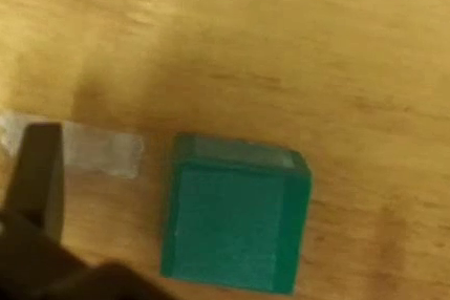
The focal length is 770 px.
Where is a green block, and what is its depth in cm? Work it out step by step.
Location: (235, 219)
Opposite edges: (223, 288), (246, 141)
Size in the image = sqrt((246 - 223)^2 + (288 - 141)^2) = 149 px
Actual size: about 3.7 cm
Depth = focal length * actual size / size in the image = 770 * 3.7 / 149 = 19.1 cm
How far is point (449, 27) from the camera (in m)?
0.197
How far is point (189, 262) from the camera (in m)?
0.189
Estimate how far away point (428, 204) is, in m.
0.205
